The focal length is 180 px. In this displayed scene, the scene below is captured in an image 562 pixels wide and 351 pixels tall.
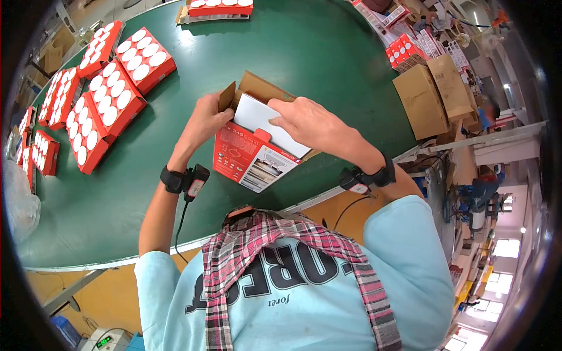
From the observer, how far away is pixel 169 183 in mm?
246

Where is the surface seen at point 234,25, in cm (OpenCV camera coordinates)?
(-21.3, -69.5, 65.5)

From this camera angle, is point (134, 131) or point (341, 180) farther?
point (134, 131)

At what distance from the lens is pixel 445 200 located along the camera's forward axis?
94.9 cm

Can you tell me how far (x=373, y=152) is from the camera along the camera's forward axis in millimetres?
239

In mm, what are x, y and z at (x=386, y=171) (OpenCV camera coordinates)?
(167, 4, 243)

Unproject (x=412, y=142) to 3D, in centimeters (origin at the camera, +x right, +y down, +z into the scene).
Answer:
(85.4, -16.2, 90.9)

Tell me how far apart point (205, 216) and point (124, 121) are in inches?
18.93

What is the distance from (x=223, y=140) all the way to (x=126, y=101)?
0.438 metres

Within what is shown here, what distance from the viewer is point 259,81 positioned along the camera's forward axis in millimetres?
296

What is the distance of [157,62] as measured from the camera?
1.545 feet

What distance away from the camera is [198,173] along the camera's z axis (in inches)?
11.84

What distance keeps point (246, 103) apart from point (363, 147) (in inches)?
7.40

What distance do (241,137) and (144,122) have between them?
19.35 inches

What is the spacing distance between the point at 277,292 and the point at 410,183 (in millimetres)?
288

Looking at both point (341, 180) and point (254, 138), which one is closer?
point (341, 180)

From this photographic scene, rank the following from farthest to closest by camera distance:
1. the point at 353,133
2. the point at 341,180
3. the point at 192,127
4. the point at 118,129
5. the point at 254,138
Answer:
the point at 118,129 → the point at 254,138 → the point at 341,180 → the point at 192,127 → the point at 353,133

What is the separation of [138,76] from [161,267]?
25.38 inches

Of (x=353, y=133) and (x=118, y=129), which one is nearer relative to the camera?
(x=353, y=133)

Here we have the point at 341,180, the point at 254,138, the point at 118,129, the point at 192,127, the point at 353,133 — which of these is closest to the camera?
the point at 353,133

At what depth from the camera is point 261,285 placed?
0.594 ft

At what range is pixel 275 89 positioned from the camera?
0.992 ft

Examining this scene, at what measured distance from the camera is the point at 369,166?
236mm
